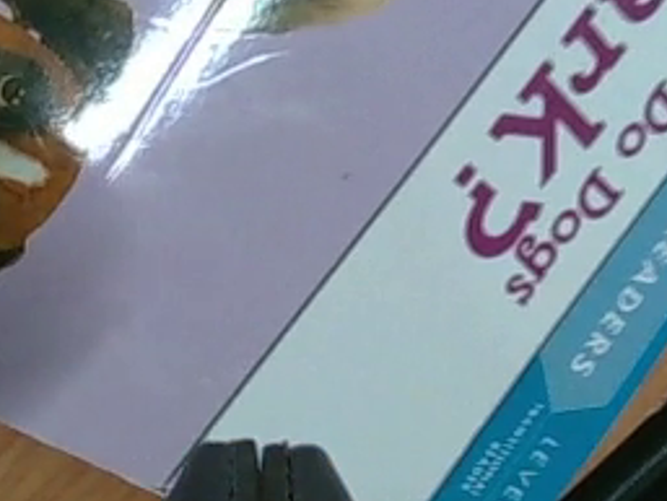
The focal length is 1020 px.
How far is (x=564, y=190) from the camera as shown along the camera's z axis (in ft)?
0.464

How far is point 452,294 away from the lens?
5.51 inches

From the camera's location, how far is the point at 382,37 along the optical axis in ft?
0.374

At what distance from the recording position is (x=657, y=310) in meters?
0.164

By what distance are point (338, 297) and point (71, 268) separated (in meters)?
0.036

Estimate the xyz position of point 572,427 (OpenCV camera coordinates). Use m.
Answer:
(0.037, 0.027, 0.165)

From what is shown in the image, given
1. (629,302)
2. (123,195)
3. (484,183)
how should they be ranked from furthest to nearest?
(629,302) > (484,183) > (123,195)

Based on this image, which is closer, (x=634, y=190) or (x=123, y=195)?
(x=123, y=195)

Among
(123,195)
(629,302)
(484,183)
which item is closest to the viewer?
(123,195)

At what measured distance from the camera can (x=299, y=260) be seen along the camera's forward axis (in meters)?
0.123

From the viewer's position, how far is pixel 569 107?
134 millimetres

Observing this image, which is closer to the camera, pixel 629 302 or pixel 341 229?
pixel 341 229

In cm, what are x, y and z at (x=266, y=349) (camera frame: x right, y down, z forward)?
(-0.9, 1.2, 12.8)

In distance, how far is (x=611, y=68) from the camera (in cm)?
13.5

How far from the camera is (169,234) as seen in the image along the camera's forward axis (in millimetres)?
112

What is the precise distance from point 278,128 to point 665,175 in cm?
6.6

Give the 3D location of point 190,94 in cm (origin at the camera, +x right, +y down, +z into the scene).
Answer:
(-1.5, -1.6, 10.5)

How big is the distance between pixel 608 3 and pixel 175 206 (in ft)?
0.202

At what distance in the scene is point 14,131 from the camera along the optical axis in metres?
0.098

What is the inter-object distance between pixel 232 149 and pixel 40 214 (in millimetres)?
22

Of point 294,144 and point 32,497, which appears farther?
point 32,497

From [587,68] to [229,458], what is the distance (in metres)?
0.072
